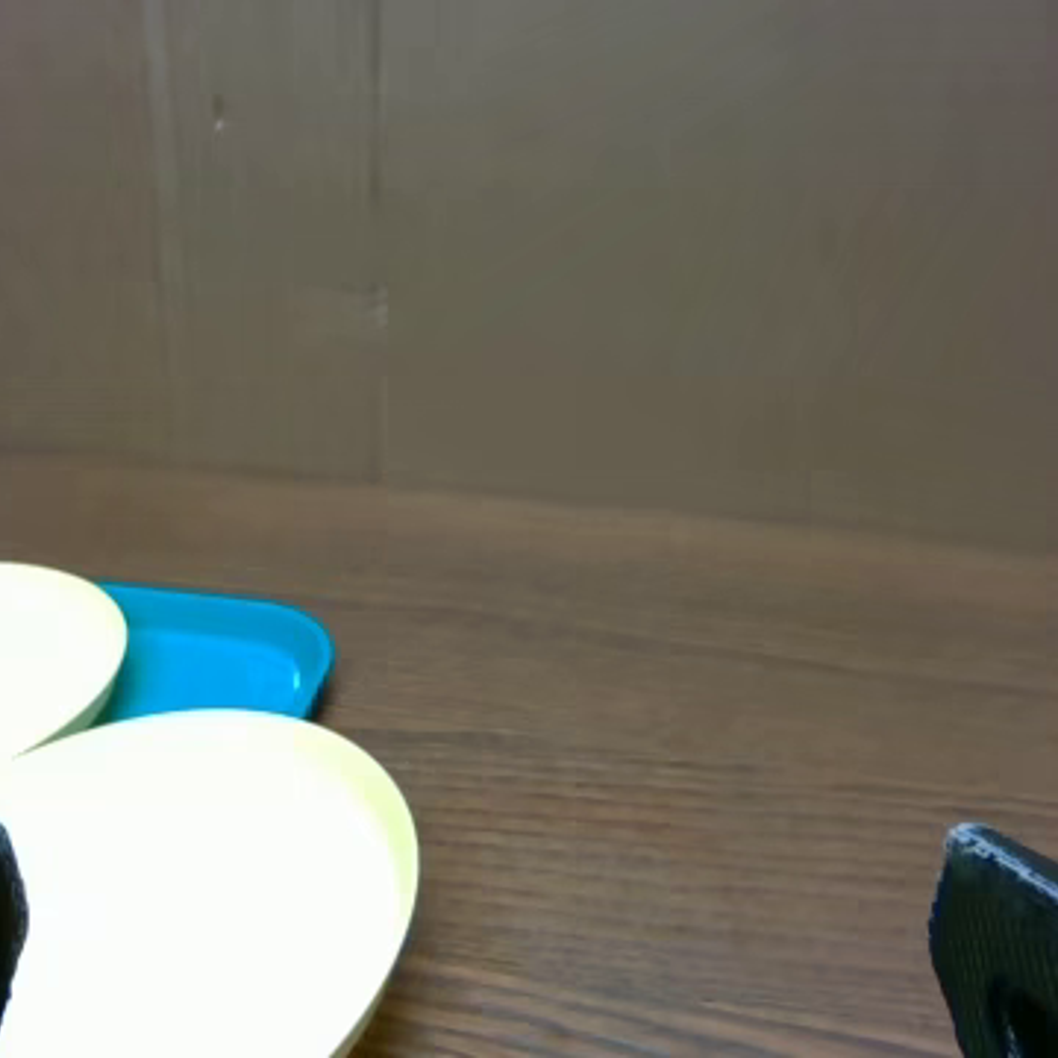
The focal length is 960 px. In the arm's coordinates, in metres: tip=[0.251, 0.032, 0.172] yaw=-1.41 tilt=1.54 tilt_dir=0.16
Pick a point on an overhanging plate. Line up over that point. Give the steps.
Overhanging plate: at (157, 865)
Spot straight below the gripper: below the picture
Gap right in the picture ~ -0.103 m
Gap up in the picture ~ 0.172 m
Picture right, in the arm's axes = (cos(yaw), sin(yaw)) = (cos(-1.41), sin(-1.41)) = (0.160, -0.987)
Picture up, in the arm's axes = (-sin(yaw), cos(yaw)) = (0.987, 0.160)
Move = gap right * picture right + gap up * picture up = -0.103 * (0.160, -0.987) + 0.172 * (0.987, 0.160) = (0.153, 0.129) m
Target = tip + move = (0.251, 0.032) + (0.153, 0.129) = (0.404, 0.161) m
Distance to move = sqrt(0.153**2 + 0.129**2) = 0.200 m
Already lined up (within 0.02 m)? 0.200 >= 0.02, so no
